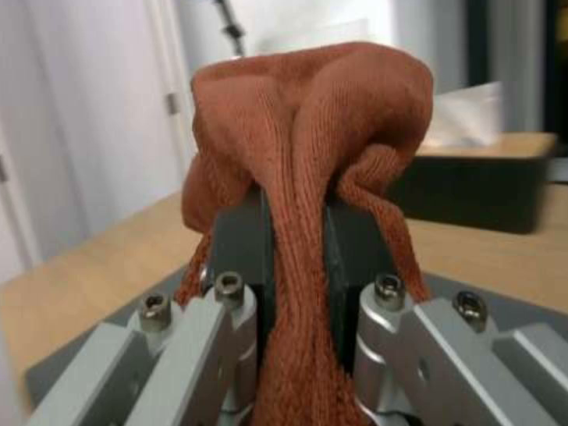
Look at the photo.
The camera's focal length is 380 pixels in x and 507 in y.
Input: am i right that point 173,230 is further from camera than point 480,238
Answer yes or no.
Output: yes
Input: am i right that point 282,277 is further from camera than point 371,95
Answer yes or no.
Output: no
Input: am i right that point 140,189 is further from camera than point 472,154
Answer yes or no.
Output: yes
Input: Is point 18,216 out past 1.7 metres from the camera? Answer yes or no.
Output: no
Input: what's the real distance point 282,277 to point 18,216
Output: 0.909 metres
